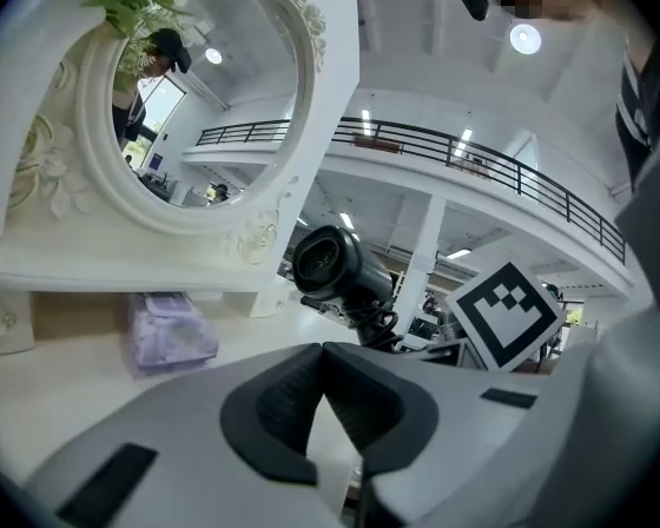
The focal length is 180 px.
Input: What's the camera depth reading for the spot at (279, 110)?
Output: about 3.23 m
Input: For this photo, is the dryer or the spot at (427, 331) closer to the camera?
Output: the dryer
